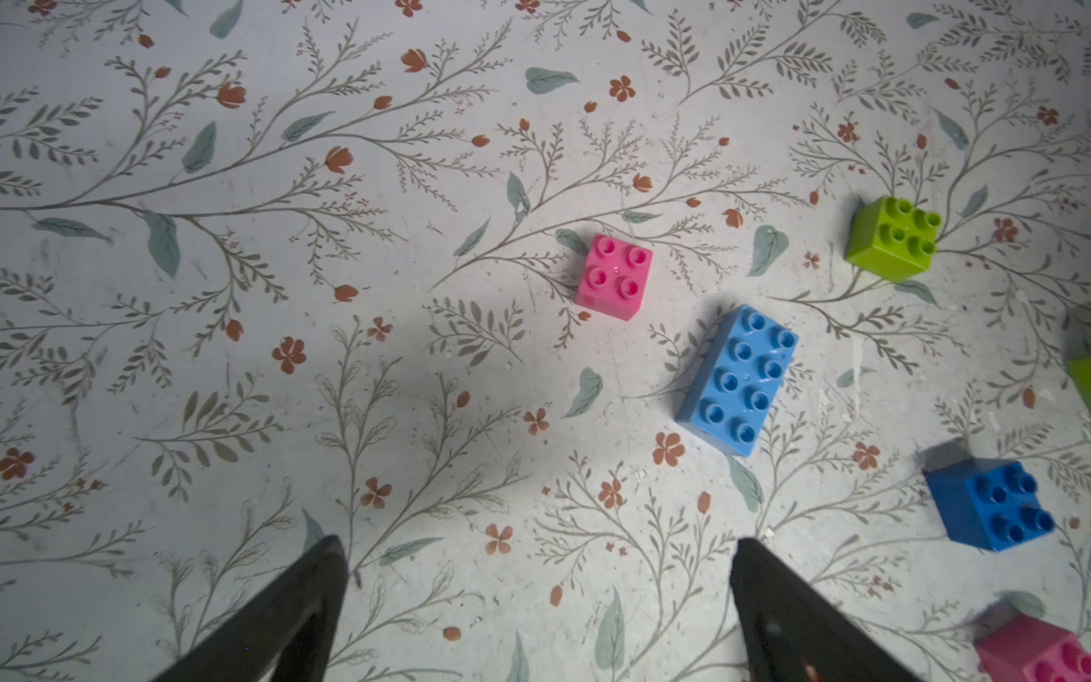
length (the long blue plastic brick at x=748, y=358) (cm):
6.4
